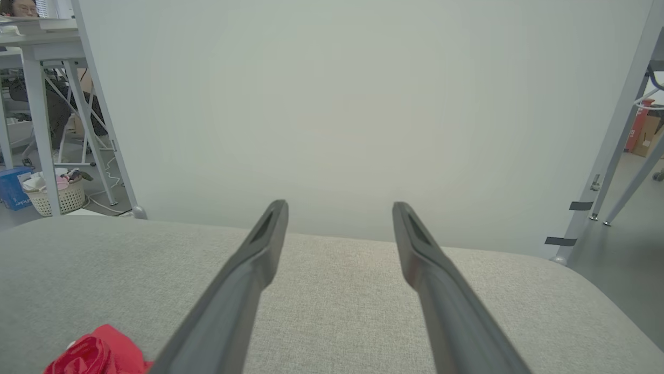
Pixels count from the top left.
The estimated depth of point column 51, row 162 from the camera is 1.014 m.
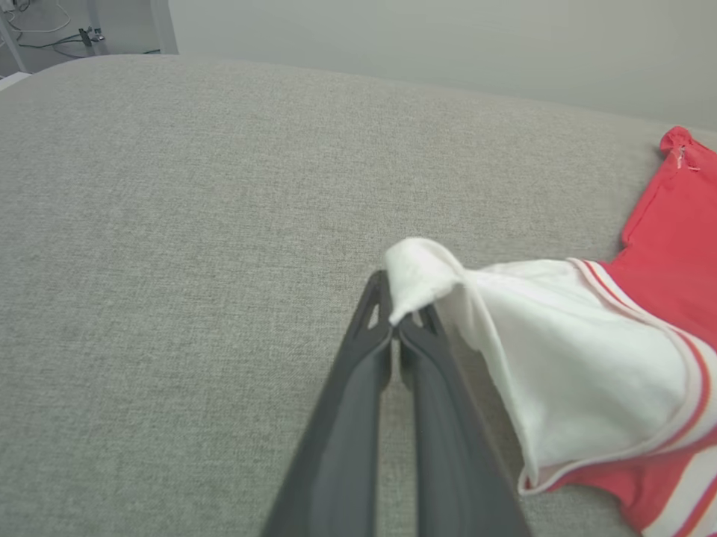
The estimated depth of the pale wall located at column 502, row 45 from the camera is 0.554 m.
